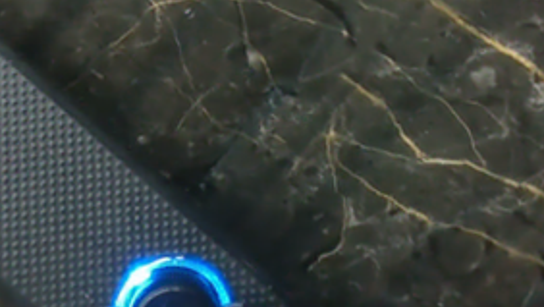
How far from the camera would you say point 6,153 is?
10.26 inches

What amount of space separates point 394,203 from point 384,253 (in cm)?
1.9

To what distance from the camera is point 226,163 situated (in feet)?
1.060

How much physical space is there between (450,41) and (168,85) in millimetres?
103

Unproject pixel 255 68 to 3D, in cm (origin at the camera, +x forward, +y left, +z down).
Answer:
(32.0, 0.6, -3.1)

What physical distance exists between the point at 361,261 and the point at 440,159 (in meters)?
0.047

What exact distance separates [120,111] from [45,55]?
0.035 meters

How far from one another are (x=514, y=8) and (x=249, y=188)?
11.5 centimetres

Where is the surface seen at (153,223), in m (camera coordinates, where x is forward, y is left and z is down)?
(0.267, 0.036, 0.021)

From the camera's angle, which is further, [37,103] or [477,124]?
[477,124]

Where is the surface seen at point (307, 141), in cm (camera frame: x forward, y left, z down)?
(32.4, -1.3, -0.4)

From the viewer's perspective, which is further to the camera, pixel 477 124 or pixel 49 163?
pixel 477 124

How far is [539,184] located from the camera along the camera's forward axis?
0.327 meters

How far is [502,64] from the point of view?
12.69 inches

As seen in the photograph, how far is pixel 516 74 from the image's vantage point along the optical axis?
12.71 inches

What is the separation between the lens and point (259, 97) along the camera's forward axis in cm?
32.1

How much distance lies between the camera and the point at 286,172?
1.065ft

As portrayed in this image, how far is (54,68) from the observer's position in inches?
12.44

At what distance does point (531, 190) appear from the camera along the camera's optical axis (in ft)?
1.074

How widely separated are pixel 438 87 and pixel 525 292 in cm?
8.0
